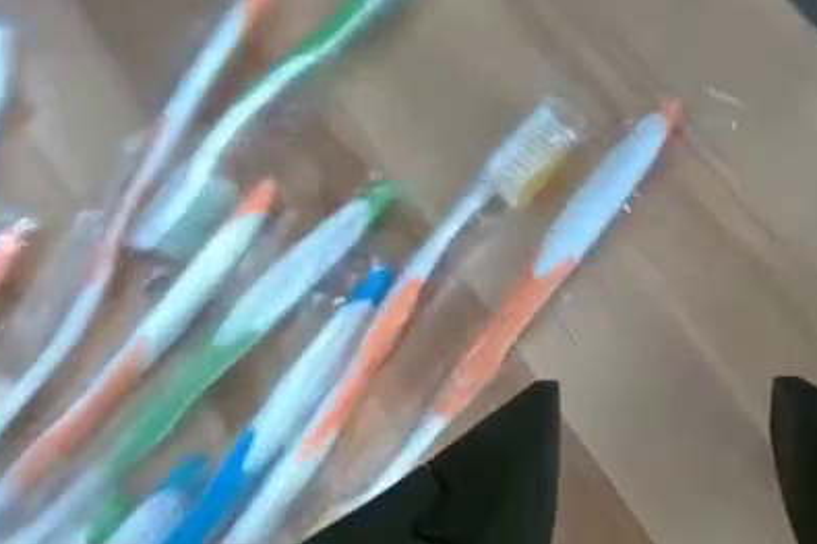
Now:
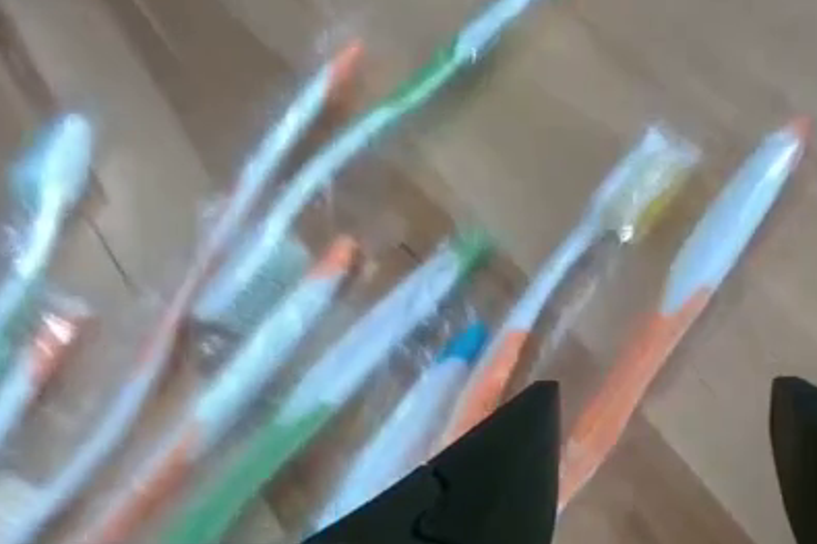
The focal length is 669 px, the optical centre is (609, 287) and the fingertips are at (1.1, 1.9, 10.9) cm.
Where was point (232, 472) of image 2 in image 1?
[178, 380]
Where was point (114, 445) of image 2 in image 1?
[72, 349]
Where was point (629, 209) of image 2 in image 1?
[517, 181]
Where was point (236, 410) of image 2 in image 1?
[178, 329]
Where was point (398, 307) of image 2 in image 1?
[315, 251]
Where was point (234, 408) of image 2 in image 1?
[176, 327]
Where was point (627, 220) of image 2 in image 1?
[514, 189]
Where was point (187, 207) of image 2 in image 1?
[111, 137]
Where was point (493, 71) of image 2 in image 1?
[402, 24]
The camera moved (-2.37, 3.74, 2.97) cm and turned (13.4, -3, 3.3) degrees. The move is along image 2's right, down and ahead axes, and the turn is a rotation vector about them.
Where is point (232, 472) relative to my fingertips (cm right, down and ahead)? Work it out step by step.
Same point in image 1: (178, 380)
Lens distortion: small
With the camera's turn undone = (178, 380) rotated by (-13.4, 3, -3.3) degrees = (210, 567)
Disparity in y = 567 − 472 = 95 px
Pixels from centre = 567 − 287 = 280 px
Depth = (focal length × move down − pixels from centre × move ahead) ÷ disparity = (669 × 3.74 − 280 × 2.97) ÷ 95 = (2502.06 − 831.6) ÷ 95 = 1670.46 ÷ 95 = 17.6 cm
Right of the camera = (x − centre x) × depth ÷ focal length = (232 − 609) × 17.6 ÷ 669 = -9.9 cm
Down from the camera = (y − centre y) × depth ÷ focal length = (472 − 287) × 17.6 ÷ 669 = 4.9 cm
Offset = (right, down, depth) − fingertips = (-9.9, 4.9, 17.6) − (1.1, 1.9, 10.9) = (-11.0, 3.0, 6.7) cm
Is that point where the fingertips would close? no
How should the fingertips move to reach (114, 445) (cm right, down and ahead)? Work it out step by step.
Same point in image 1: (72, 349)
Lens distortion: small
With the camera's turn undone = (72, 349) rotated by (-13.4, 3, -3.3) degrees = (109, 538)
Disparity in y = 538 − 445 = 93 px
Pixels from centre = 538 − 287 = 251 px
Depth = (focal length × move down − pixels from centre × move ahead) ÷ disparity = (669 × 3.74 − 251 × 2.97) ÷ 93 = (2502.06 − 745.47) ÷ 93 = 1756.59 ÷ 93 = 18.9 cm
Right of the camera ≈ -14.2 cm
Down from the camera ≈ 4.5 cm
Offset = (right, down, depth) − fingertips = (-14.2, 4.5, 18.9) − (1.1, 1.9, 10.9) = (-15.3, 2.6, 8.0) cm
Is that point where the fingertips would close? no
